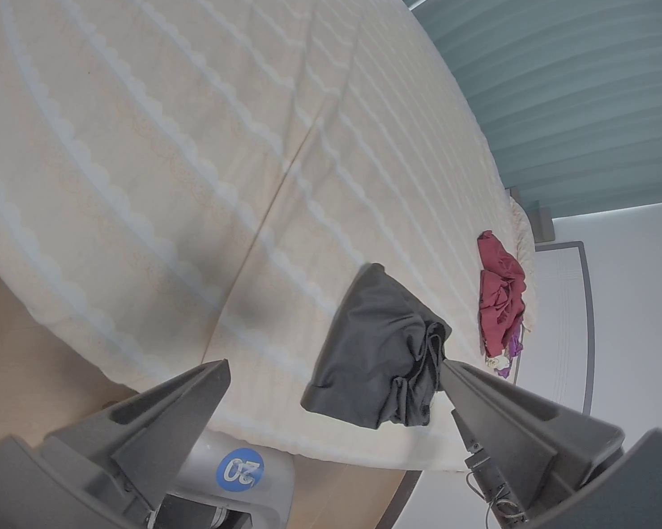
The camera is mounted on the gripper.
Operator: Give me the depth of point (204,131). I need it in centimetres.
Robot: 18.4 centimetres
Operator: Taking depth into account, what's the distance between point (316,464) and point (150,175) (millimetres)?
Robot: 391 millimetres
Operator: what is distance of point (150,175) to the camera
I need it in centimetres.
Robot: 15.6 centimetres
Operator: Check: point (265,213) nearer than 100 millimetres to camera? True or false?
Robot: False
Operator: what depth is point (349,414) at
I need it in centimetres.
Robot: 24.7 centimetres
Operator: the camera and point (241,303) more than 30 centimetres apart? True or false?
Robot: False
